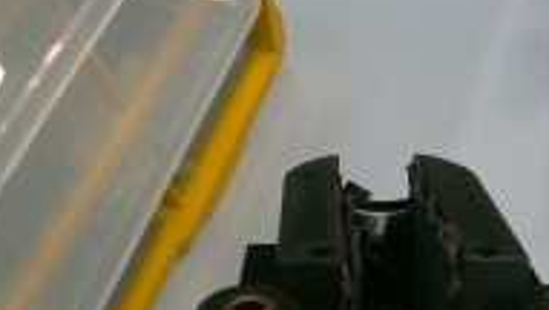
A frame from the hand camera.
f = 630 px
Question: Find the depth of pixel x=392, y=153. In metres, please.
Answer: 0.392 metres.

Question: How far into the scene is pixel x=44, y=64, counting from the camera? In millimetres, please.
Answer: 214 millimetres.

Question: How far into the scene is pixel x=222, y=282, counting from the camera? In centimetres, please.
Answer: 36.0 centimetres.

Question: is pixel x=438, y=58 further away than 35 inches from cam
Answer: No.

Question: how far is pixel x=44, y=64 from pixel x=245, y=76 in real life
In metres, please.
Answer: 0.197 metres.

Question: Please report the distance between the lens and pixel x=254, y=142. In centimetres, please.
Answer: 40.7 centimetres.

